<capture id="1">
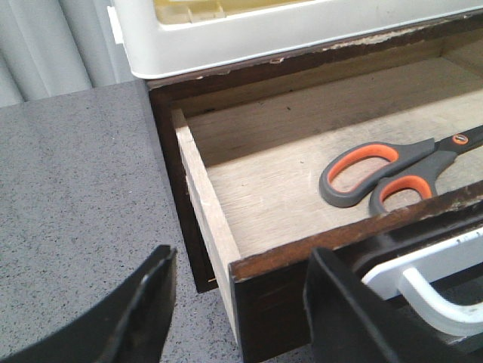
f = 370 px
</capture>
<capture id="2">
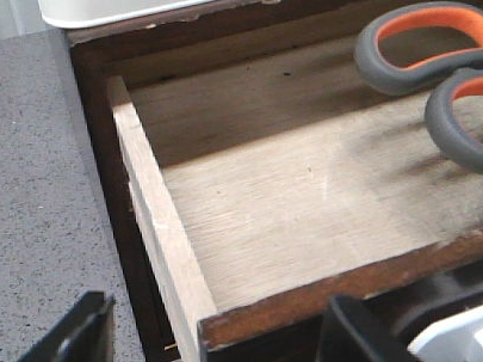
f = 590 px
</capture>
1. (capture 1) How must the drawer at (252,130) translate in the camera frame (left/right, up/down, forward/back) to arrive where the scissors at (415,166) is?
4.6 inches right, 1.3 inches down and 2.1 inches back
